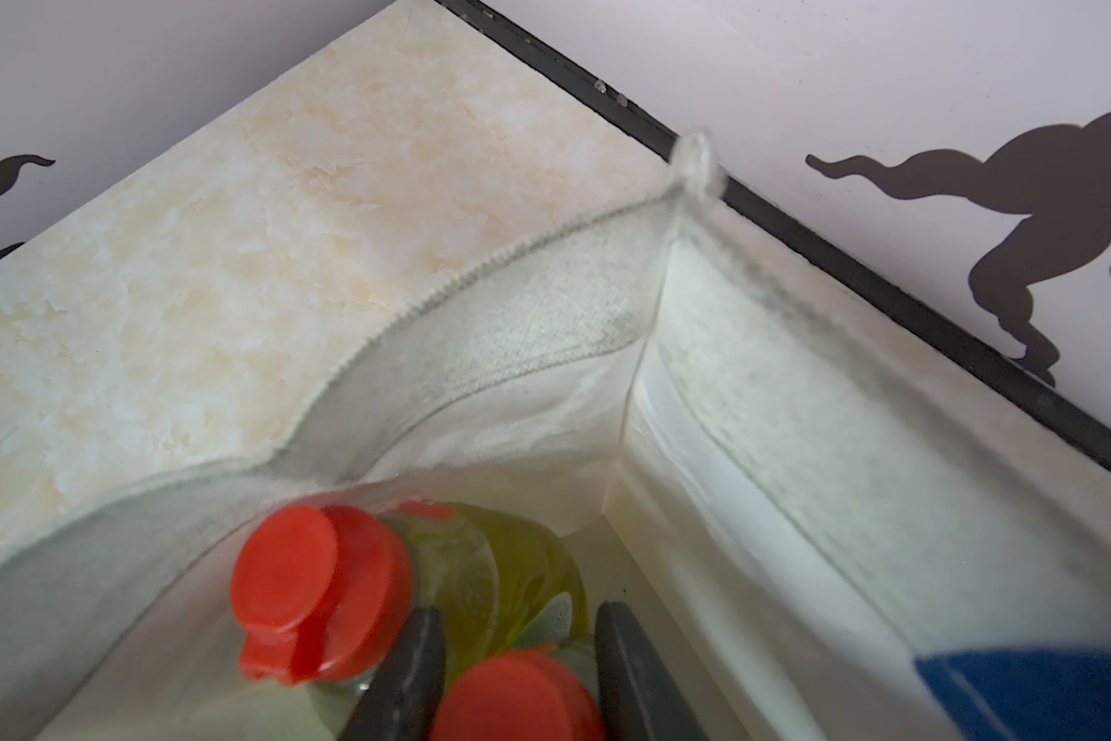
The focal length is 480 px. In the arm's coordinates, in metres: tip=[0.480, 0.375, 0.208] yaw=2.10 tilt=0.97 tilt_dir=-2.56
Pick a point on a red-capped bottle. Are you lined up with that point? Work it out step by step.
Red-capped bottle: at (515, 729)
Spot straight below the gripper: (524, 636)
Offset right in the image ≈ 0.001 m
Offset up in the image ≈ -0.011 m
Image right, in the arm's axes = (cos(yaw), sin(yaw)) = (cos(2.10), sin(2.10)) = (-0.505, 0.863)
Image up, in the arm's axes = (-sin(yaw), cos(yaw)) = (-0.863, -0.505)
Move = offset right · image right + offset up · image up = 0.001 · (-0.505, 0.863) + (-0.011) · (-0.863, -0.505) = (0.009, 0.006) m
Goal = tip + move = (0.480, 0.375) + (0.009, 0.006) = (0.489, 0.381) m
Distance to move = √(0.009² + 0.006²) = 0.011 m
Lined up (within 0.02 m)? 0.011 < 0.02, so yes
